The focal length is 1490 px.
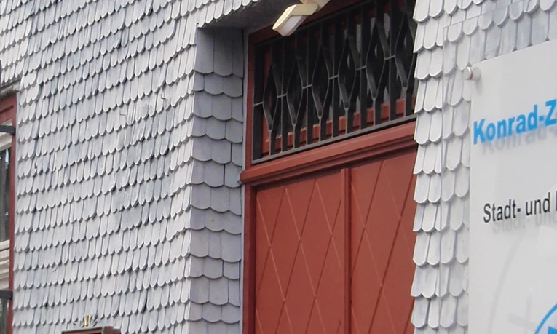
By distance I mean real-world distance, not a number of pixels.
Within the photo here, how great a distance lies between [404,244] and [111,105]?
8.61 feet

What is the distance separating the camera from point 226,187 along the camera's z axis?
24.6 ft

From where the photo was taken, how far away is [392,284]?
20.6ft

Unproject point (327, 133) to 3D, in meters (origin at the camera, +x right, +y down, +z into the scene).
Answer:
(0.22, -0.15, 6.88)

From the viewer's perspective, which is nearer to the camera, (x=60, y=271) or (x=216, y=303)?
(x=216, y=303)

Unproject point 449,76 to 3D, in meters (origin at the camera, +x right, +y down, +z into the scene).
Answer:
(0.64, -0.34, 5.66)

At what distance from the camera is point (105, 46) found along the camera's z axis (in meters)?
8.46

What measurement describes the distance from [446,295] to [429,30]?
103cm

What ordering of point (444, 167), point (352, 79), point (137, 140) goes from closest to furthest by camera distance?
point (444, 167)
point (352, 79)
point (137, 140)

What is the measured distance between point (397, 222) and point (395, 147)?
1.04 feet

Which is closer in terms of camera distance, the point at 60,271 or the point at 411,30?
the point at 411,30

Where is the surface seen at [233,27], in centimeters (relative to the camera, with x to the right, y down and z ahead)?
(-23, -71, 755)

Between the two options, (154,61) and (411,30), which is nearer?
(411,30)

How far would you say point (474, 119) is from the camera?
5432 mm

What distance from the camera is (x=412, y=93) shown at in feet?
20.6

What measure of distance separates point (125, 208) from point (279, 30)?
1.98 m

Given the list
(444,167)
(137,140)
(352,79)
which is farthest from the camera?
(137,140)

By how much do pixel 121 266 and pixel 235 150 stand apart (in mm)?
1019

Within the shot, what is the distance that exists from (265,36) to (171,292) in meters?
1.37

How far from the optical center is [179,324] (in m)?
7.37

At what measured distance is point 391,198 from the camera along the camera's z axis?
636 centimetres

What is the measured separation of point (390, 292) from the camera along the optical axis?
6283mm

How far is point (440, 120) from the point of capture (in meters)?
5.68
